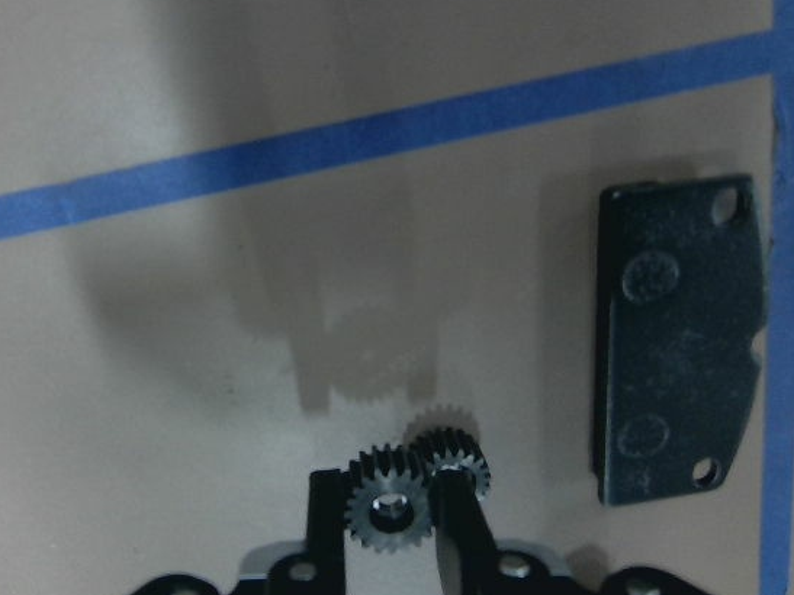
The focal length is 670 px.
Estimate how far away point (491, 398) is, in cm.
18.1
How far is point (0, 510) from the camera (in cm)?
17.9
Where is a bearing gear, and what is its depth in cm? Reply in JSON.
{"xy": [388, 515], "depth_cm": 15.8}
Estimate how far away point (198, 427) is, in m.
0.176
